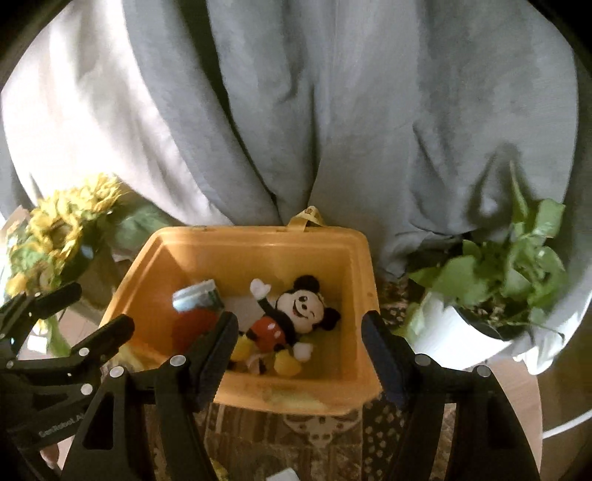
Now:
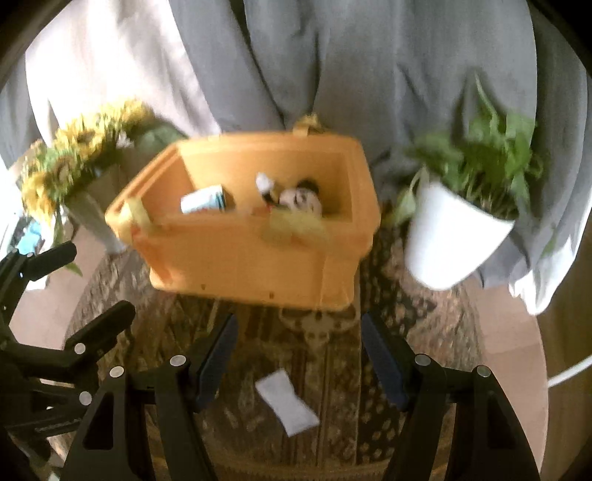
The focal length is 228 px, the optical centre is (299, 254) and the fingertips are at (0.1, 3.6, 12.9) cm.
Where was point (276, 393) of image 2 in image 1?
out of view
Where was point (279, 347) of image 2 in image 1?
[286, 448]
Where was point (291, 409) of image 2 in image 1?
out of view
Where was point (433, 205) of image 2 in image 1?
[443, 324]
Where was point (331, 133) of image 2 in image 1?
[332, 227]
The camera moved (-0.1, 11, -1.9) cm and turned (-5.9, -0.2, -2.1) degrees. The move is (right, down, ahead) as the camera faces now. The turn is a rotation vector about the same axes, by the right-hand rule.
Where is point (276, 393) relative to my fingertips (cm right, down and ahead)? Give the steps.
In image 1: out of view, so can't triangulate
Estimated depth: about 21.3 cm
Right of the camera: about -2.5 cm
Down from the camera: about 15.2 cm
Offset = (right, down, depth) - fingertips = (-2.5, 15.2, 21.3) - (0.1, 3.6, 12.9) = (-2.6, 11.6, 8.4) cm
Between the fingers? no
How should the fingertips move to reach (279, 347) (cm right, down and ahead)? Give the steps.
In image 1: (286, 448)
Lens distortion: too large to triangulate
Estimated depth: about 24.9 cm
Right of the camera: about -2.3 cm
Down from the camera: about 10.9 cm
Offset = (right, down, depth) - fingertips = (-2.3, 10.9, 24.9) - (0.1, 3.6, 12.9) = (-2.4, 7.3, 12.0) cm
Between the fingers? no
